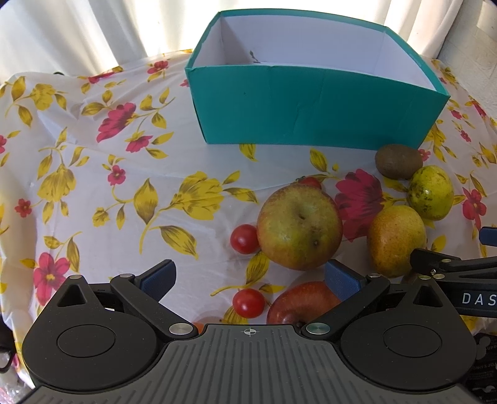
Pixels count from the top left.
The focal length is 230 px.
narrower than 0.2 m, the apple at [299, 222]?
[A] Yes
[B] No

A

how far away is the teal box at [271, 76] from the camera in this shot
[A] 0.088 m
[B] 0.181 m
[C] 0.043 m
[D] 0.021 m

B

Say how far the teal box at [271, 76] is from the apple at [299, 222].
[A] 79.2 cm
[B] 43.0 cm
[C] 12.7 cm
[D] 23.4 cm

C

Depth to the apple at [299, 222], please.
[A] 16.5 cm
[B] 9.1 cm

A

